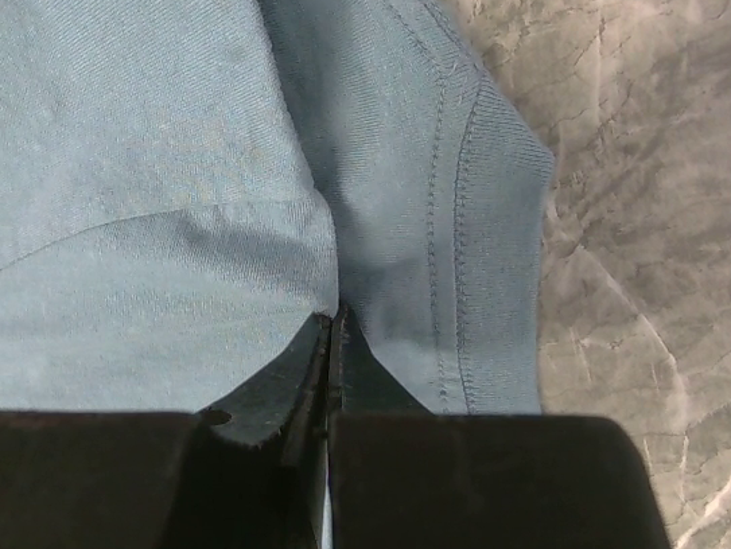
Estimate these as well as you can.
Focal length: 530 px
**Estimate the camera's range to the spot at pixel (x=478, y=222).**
5.3in.

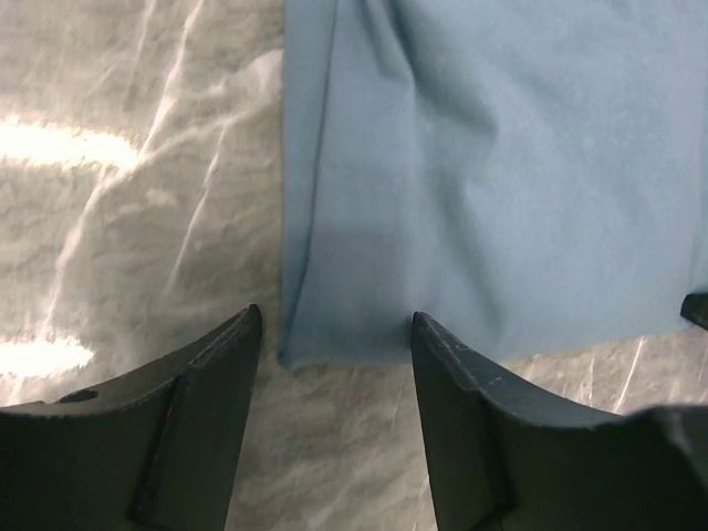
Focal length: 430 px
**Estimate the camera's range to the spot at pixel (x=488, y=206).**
7.0in.

